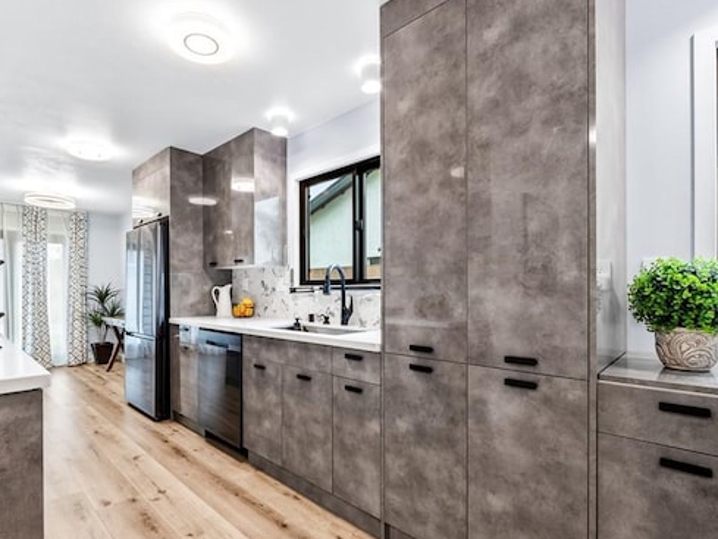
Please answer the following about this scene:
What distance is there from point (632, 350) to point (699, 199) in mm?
684

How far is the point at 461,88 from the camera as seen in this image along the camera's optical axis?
1.76 metres

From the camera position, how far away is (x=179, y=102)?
2.90 metres

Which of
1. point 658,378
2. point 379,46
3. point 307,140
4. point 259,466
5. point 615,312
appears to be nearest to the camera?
point 658,378

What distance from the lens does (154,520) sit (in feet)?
6.58

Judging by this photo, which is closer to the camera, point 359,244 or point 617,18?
point 617,18

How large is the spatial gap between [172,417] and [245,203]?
2.17 meters

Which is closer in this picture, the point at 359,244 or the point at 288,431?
the point at 288,431

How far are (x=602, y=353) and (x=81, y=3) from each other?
8.98 feet

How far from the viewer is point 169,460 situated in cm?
276

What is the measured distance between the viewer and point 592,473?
1388 millimetres

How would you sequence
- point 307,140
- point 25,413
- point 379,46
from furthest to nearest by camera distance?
point 307,140 → point 379,46 → point 25,413

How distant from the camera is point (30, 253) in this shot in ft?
18.9

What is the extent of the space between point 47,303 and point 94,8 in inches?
224

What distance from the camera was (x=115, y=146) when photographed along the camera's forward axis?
3698 mm

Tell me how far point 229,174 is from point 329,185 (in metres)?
0.98

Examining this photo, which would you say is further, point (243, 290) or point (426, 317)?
point (243, 290)

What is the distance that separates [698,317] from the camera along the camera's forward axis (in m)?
1.42

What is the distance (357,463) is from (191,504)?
102 centimetres

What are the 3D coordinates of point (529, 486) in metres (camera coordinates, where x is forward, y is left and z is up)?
(1.50, -0.61, -0.79)

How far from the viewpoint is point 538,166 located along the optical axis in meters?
1.55

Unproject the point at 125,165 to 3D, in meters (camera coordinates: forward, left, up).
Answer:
(4.32, 2.64, 1.17)

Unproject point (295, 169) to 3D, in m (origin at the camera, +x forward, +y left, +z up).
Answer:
(3.57, 0.58, 0.89)
